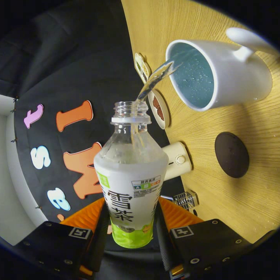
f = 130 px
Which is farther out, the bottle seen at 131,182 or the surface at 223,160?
surface at 223,160

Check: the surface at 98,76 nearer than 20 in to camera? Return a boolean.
False

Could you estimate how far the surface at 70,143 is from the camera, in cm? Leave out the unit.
74.0

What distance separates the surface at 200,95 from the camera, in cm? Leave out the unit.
11.6

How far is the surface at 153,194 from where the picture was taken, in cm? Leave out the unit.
9.6

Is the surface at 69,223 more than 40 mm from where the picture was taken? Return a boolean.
True

